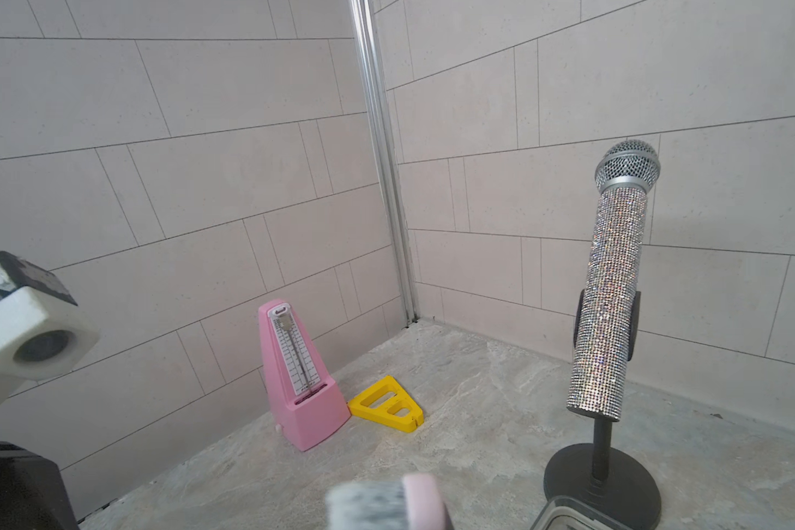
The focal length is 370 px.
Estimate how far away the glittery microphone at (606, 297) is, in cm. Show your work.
Actual size ≈ 21.8 cm
Edges: (588, 414), (632, 139)
Size in pixels = √((632 − 588)² + (414 − 139)²) = 278 px
Depth = focal length × actual size / size in pixels = 370 × 21.8 / 278 = 29.0 cm
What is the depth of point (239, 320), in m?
0.67
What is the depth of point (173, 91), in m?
0.55
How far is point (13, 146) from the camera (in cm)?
45.6
